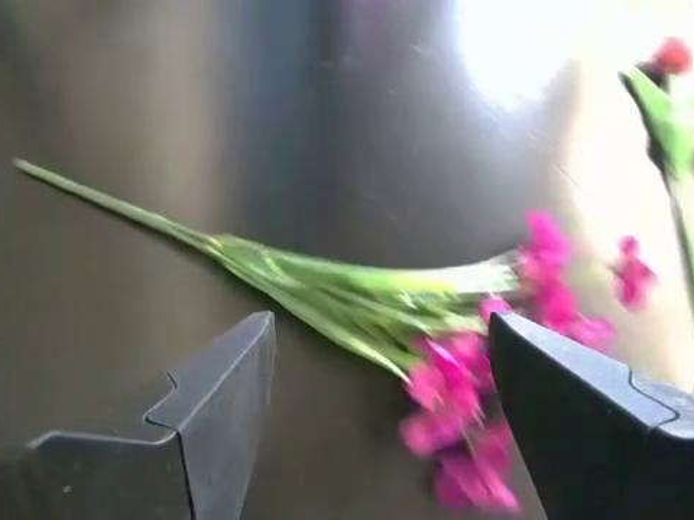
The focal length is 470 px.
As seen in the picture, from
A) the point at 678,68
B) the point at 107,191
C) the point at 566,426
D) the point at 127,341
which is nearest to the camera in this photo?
the point at 566,426

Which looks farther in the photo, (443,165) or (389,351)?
(443,165)

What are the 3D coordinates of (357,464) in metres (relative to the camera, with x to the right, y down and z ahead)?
(0.005, 0.093, 0.214)

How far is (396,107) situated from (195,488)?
0.294 meters

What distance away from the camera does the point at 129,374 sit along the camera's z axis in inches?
8.33

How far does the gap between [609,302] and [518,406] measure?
0.739 feet

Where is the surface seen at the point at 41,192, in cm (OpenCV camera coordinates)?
(-15.9, -3.5, 24.3)

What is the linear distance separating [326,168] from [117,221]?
0.119 m

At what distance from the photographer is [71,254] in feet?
0.760

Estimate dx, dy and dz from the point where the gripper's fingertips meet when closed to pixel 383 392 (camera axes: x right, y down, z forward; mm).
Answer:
(7, 47, 121)

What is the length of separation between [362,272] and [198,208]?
9.5 cm

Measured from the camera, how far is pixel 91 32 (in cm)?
29.9

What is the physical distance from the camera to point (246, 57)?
1.031 ft

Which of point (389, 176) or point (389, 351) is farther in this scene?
point (389, 176)

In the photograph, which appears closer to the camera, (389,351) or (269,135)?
(389,351)

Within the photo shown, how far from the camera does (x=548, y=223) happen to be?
297mm

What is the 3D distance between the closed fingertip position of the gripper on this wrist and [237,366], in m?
0.042

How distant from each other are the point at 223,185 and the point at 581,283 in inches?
8.63

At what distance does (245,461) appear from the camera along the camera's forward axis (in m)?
0.085

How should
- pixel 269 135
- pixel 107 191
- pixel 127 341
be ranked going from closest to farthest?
pixel 127 341, pixel 107 191, pixel 269 135

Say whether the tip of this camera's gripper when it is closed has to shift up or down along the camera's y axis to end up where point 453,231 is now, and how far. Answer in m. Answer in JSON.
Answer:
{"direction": "up", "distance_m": 0.034}

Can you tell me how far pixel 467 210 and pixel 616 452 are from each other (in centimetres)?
23.6

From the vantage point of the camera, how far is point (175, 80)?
0.965 ft

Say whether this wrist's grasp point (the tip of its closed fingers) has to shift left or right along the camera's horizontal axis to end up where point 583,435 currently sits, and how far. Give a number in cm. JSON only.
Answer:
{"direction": "right", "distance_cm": 2.5}

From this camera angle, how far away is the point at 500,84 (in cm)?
35.2

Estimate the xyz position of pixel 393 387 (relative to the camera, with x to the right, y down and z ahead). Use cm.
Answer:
(2.3, 6.3, 23.2)

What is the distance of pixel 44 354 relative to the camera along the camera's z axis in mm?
209
